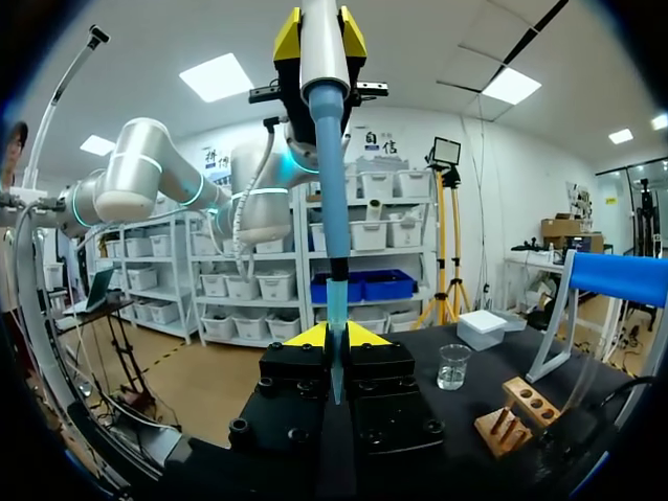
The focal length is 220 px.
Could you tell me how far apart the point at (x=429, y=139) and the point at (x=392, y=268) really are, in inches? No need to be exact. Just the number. 63
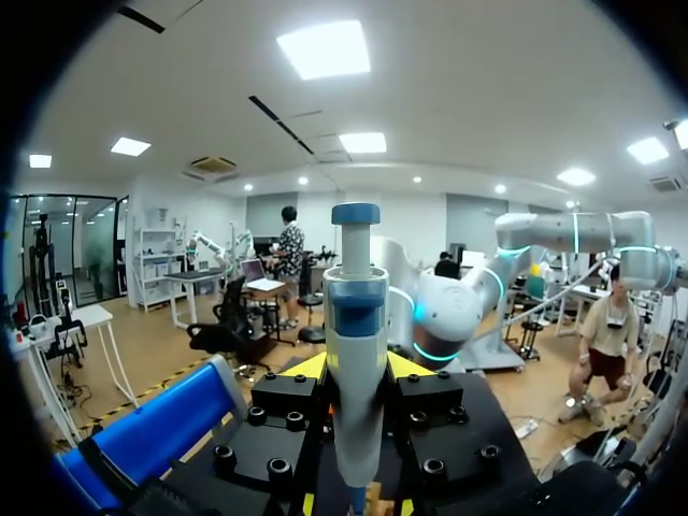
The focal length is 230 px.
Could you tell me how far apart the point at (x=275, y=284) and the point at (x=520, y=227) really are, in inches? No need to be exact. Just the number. 83
